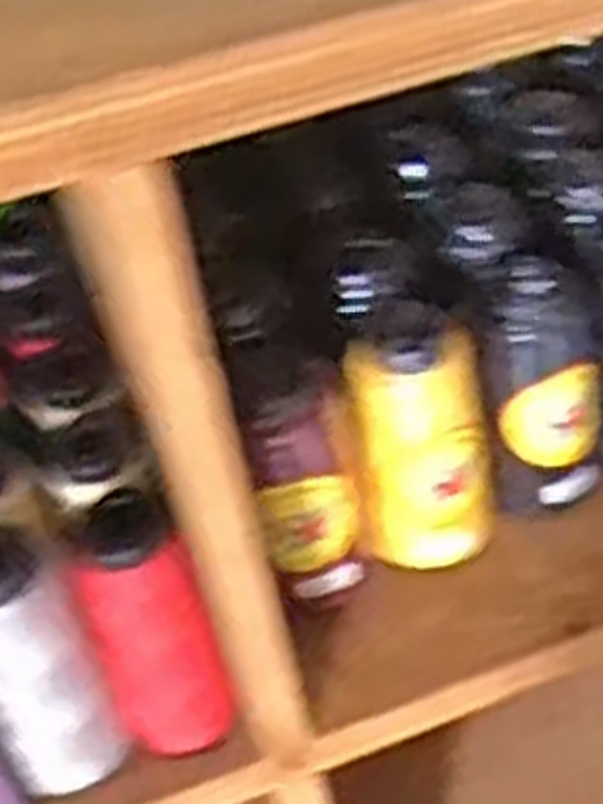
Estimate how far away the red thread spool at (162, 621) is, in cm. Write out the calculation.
Endpoints: (105, 498), (192, 753)
Real size ≈ 9.4 cm
Size in the image = √((192 − 105)² + (753 − 498)²) = 269 px
Focal length ≈ 1430 px
Depth = focal length × real size / size in the image = 1430 × 9.4 / 269 = 50.0 cm
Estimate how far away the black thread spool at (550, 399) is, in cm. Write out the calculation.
Endpoints: (527, 254), (560, 508)
Real size ≈ 10.3 cm
Size in the image = √((560 − 527)² + (508 − 254)²) = 256 px
Depth = focal length × real size / size in the image = 1430 × 10.3 / 256 = 57.5 cm
